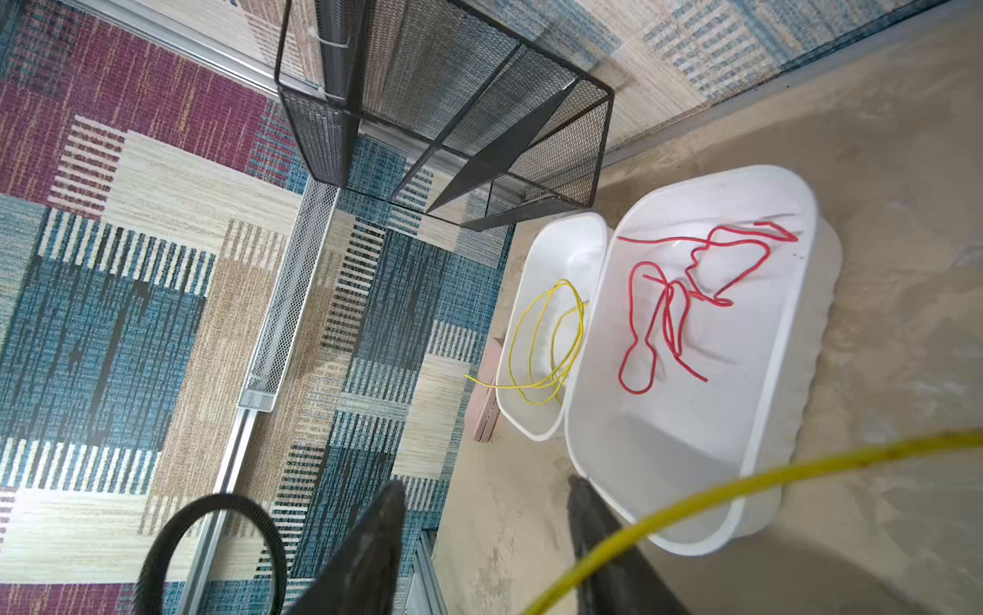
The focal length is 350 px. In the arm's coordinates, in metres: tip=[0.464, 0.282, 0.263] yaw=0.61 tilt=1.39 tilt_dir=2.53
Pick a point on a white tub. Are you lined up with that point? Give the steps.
White tub: at (657, 445)
Going straight down, the gripper lands at: (883, 553)
Error right in the image ≈ -0.110 m
Error up in the image ≈ 0.089 m
Image right, in the arm's axes = (cos(yaw), sin(yaw)) = (cos(0.61), sin(0.61)) = (0.820, 0.573)
Image up, in the arm's axes = (-sin(yaw), cos(yaw)) = (-0.573, 0.820)
Move = error right × image right + error up × image up = -0.110 × (0.820, 0.573) + 0.089 × (-0.573, 0.820) = (-0.141, 0.010) m
New position = tip + move = (0.464, 0.282) + (-0.141, 0.010) = (0.323, 0.292) m
Length of the move = √((-0.141)² + 0.010²) = 0.141 m
Lined up (within 0.02 m)? 0.141 ≥ 0.02, so no
